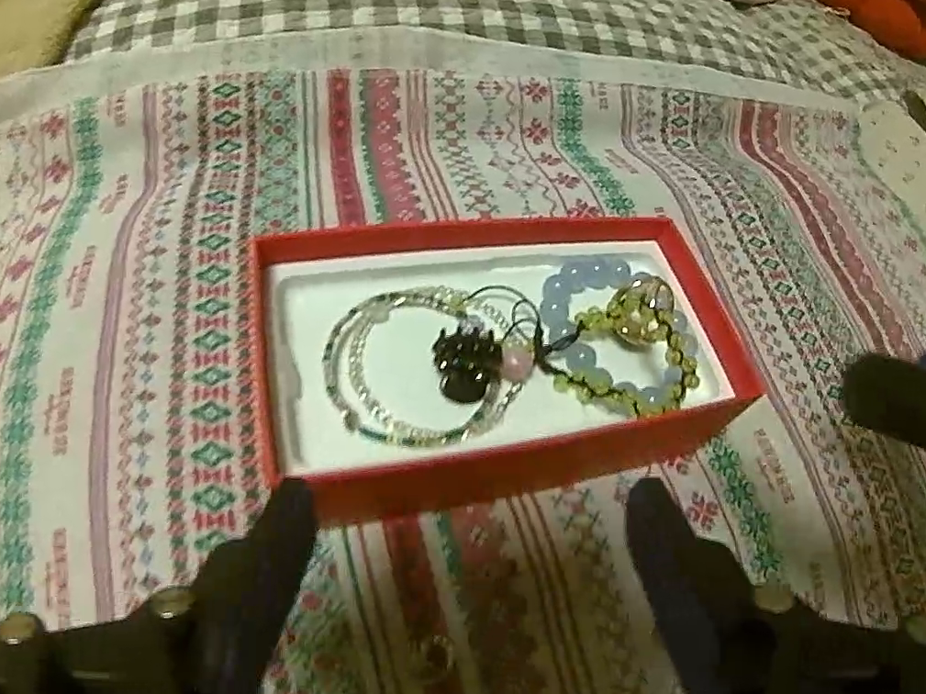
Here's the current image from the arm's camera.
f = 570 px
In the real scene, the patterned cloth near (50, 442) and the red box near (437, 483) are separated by 6 inches, point to point.
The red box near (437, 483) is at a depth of 7 inches.
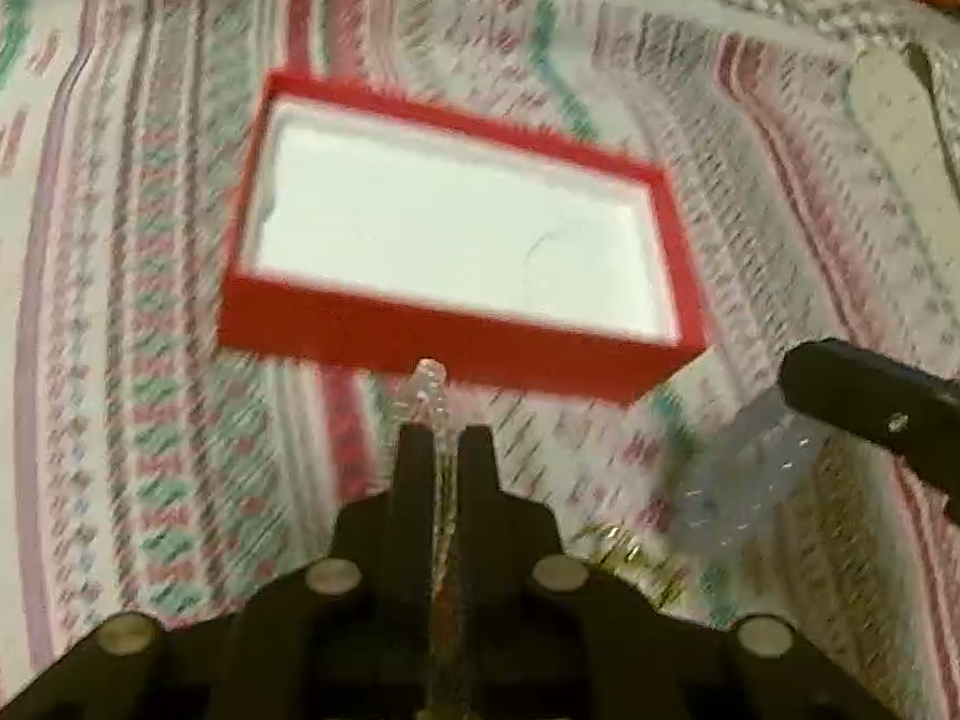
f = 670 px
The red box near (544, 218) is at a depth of 11 inches.
